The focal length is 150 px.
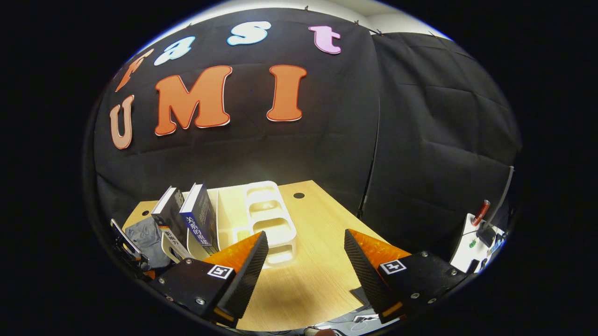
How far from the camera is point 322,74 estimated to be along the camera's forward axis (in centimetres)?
54.7

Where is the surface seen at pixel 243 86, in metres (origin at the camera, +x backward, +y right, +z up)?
(-0.466, -0.220, 0.380)

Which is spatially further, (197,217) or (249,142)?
(249,142)

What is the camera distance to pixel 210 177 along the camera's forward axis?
2.020 feet

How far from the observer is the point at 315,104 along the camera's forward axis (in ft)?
2.03

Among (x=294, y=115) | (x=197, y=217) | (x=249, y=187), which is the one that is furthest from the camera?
(x=294, y=115)

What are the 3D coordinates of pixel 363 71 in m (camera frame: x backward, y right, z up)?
(-0.577, 0.342, 0.613)

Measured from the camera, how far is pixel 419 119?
0.53m

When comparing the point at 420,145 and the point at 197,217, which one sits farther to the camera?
the point at 420,145

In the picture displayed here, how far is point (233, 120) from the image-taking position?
1.737ft

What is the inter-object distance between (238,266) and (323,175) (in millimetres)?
802

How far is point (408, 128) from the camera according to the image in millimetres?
595

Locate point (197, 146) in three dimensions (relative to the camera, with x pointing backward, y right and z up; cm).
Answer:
(-52.5, -44.0, 12.2)

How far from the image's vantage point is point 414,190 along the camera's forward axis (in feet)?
2.12

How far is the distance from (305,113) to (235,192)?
1.565ft

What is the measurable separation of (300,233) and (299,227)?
0.04 meters

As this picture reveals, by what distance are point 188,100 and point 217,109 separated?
5.62 inches

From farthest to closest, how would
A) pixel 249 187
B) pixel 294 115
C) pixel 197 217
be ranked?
pixel 294 115 > pixel 249 187 > pixel 197 217

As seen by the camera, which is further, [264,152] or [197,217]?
[264,152]

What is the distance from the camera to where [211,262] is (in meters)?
0.07

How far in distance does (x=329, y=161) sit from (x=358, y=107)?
380 millimetres

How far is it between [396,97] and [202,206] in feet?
3.18

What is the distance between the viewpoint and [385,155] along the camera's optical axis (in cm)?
74.4
